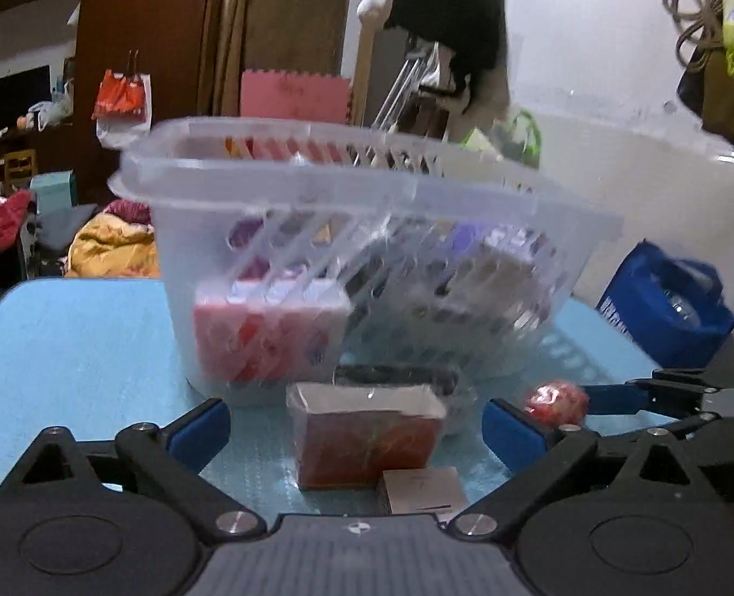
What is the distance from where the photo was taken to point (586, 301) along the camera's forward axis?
2.801 feet

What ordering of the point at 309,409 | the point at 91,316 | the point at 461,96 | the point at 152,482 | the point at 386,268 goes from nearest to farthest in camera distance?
1. the point at 152,482
2. the point at 309,409
3. the point at 386,268
4. the point at 91,316
5. the point at 461,96

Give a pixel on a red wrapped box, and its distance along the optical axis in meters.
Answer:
(366, 436), 0.154 meters

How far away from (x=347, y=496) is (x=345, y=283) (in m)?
0.094

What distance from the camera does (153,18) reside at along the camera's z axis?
1558 mm

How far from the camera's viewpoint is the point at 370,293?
185mm

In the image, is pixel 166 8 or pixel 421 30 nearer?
pixel 421 30

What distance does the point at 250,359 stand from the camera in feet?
0.604

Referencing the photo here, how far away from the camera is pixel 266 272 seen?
160 millimetres

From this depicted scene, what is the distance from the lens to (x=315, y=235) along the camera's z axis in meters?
0.156

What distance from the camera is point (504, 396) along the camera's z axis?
24.7cm

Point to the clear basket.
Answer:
(355, 186)

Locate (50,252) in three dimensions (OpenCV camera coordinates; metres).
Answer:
(-0.872, -0.134, 0.861)

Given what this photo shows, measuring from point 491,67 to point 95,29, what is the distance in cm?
204.7

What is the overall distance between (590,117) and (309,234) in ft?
3.087

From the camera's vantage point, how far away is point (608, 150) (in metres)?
0.752

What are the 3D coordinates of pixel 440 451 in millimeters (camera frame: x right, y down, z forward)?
(38, 79, 197)

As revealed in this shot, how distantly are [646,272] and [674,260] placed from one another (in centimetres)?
8.0

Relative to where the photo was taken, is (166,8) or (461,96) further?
(166,8)
